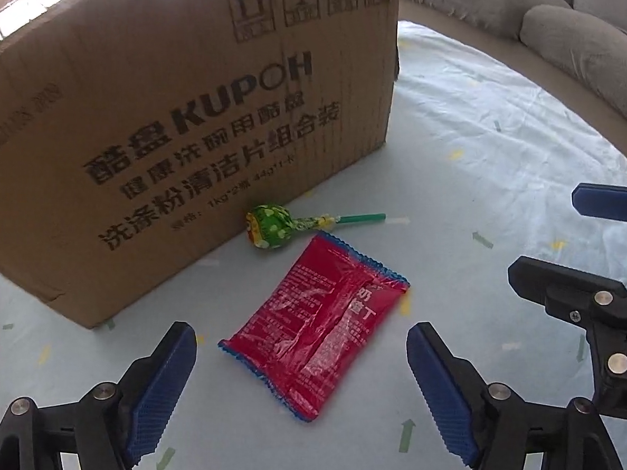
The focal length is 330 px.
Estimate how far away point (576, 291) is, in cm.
8.2
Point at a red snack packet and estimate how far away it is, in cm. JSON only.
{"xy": [306, 335], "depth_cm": 13.5}
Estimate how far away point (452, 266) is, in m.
0.161
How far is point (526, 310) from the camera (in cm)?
14.0
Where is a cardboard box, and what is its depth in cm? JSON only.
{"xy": [206, 83], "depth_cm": 10.7}
